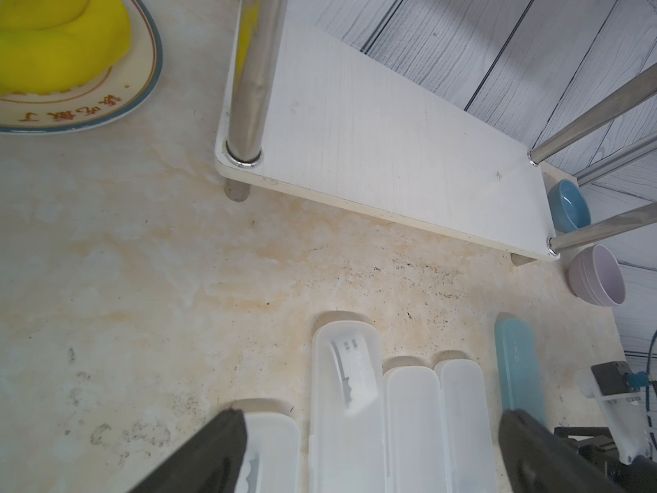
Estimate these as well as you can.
The remaining forward travel before the fingers are even with the plate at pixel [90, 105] is 19.9 centimetres.
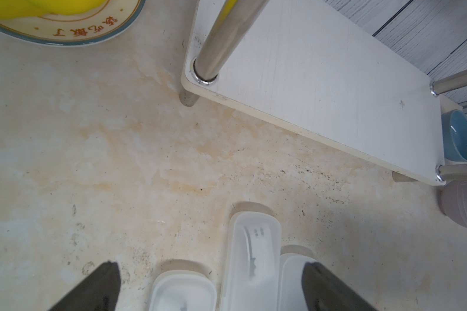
The remaining forward travel before the fingers are even with the plate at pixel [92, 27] is 19.2 centimetres.
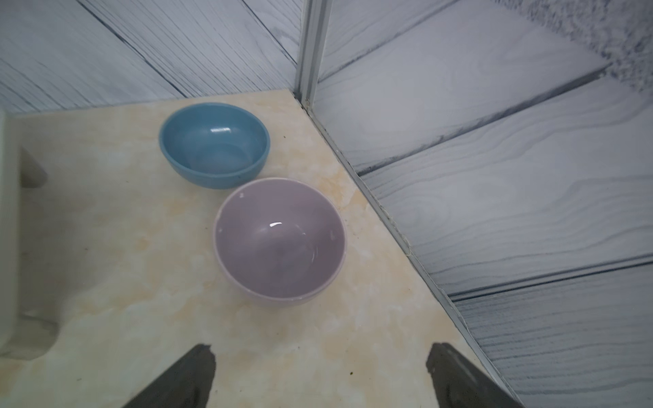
The remaining forward travel before the fingers are even with the lilac bowl at pixel [280, 237] is 14.6 centimetres.
